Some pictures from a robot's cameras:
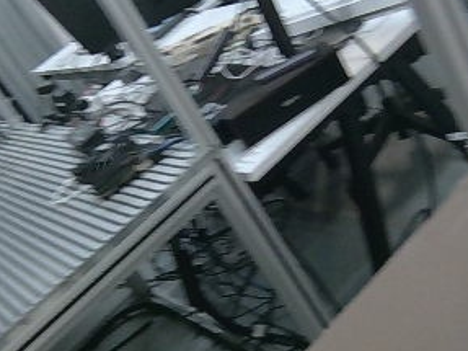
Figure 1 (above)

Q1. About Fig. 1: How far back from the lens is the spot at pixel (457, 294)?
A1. approx. 0.63 metres

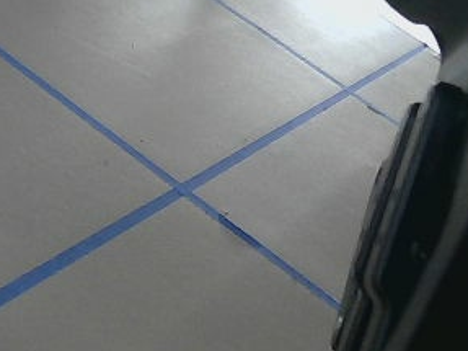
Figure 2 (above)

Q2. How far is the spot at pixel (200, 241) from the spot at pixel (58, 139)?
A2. approx. 0.13 metres

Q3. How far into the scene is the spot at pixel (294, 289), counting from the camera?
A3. approx. 0.57 metres

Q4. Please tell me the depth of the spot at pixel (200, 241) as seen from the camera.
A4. approx. 0.58 metres

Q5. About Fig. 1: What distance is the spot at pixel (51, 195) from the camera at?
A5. approx. 1.55 metres

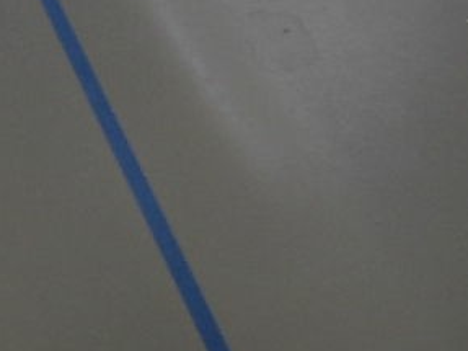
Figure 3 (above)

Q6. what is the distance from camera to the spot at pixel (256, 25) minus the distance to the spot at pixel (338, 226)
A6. approx. 0.07 metres

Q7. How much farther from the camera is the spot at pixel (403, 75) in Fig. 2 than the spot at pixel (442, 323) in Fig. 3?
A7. 0.62 metres

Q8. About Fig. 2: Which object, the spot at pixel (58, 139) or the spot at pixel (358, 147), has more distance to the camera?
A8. the spot at pixel (358, 147)

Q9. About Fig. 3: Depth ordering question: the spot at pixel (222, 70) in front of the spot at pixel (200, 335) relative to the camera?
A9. nope

